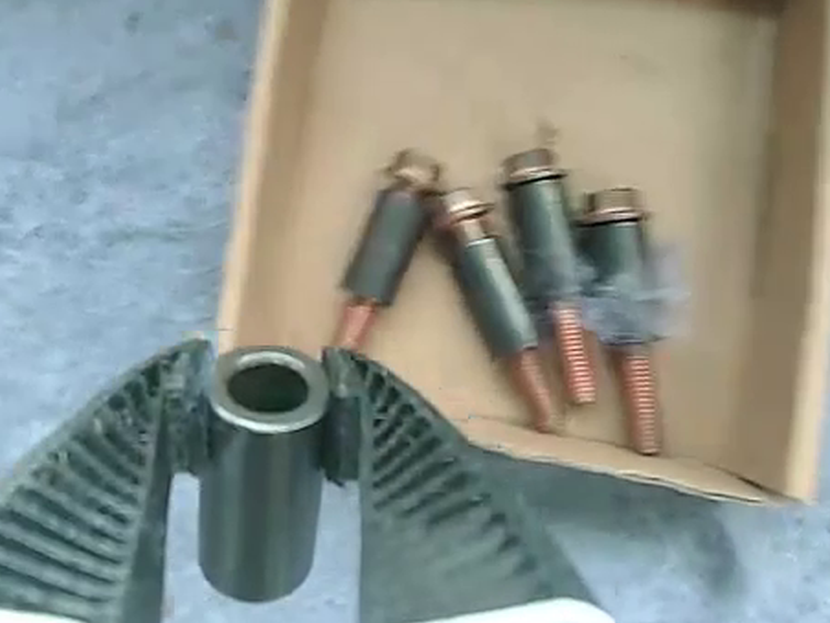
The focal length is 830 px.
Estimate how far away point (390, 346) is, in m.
0.26
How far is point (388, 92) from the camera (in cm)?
27.3
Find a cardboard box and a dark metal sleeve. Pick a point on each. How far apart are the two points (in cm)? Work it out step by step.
Cardboard box: pixel (469, 21), depth ≈ 27.1 cm
Dark metal sleeve: pixel (269, 392), depth ≈ 12.6 cm
Gap across the image ≈ 10.7 cm
Depth gap = 27.1 - 12.6 = 14.5 cm
Total distance = sqrt(gap across the image^2 + depth gap^2) = sqrt(10.7^2 + 14.5^2) = 18.0 cm
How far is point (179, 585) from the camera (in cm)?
26.0
